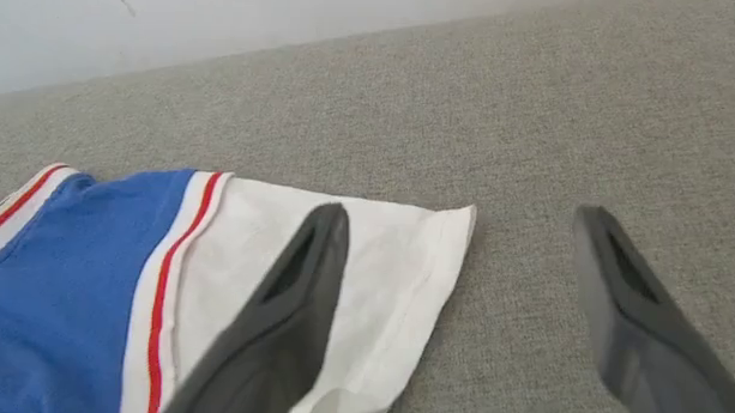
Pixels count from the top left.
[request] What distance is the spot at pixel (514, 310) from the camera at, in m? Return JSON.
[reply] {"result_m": 0.226}
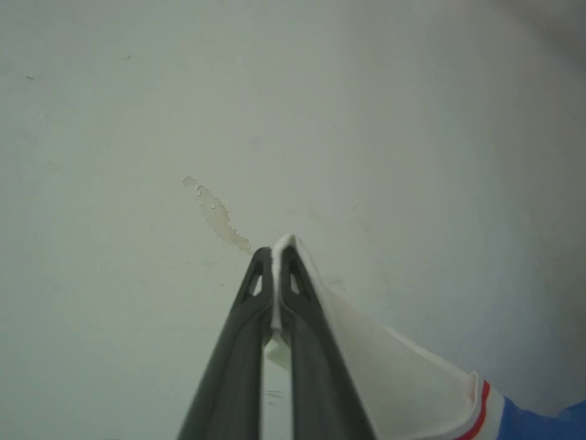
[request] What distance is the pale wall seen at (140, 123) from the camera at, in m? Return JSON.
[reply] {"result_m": 0.237}
